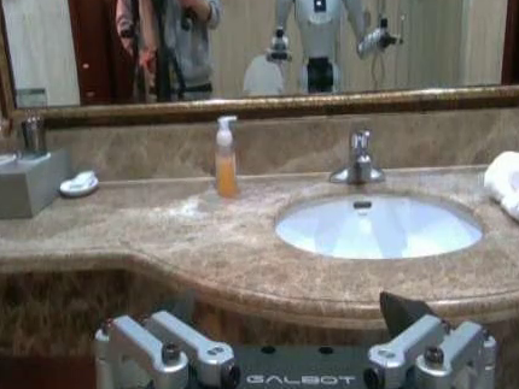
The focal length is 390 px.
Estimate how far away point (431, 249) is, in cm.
70.7
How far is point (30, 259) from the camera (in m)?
0.69
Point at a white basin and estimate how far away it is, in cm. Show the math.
Pixel: (427, 228)
Endpoints: (277, 227), (479, 227)
Span in the image = 479 - 277 = 202 px
Actual span ≈ 37.8 cm
Distance from the camera = focal length × actual span / span in the image = 390 × 37.8 / 202 = 73.0 cm
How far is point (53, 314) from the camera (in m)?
0.73
